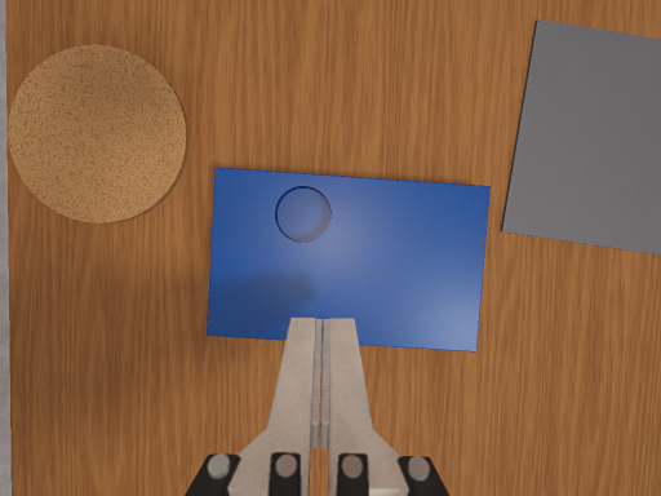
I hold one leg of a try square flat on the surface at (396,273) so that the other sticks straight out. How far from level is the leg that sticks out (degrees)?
90 degrees
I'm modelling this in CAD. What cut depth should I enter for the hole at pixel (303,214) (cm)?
0.8 centimetres
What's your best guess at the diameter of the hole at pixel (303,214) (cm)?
2.7 centimetres
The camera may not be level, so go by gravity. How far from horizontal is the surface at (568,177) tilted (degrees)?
0 degrees
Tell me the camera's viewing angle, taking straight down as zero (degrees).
3 degrees
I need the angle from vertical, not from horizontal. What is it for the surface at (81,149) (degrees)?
90 degrees
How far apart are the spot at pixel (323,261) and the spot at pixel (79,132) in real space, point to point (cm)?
13.5 centimetres
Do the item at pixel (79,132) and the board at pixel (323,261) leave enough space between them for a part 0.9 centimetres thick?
yes
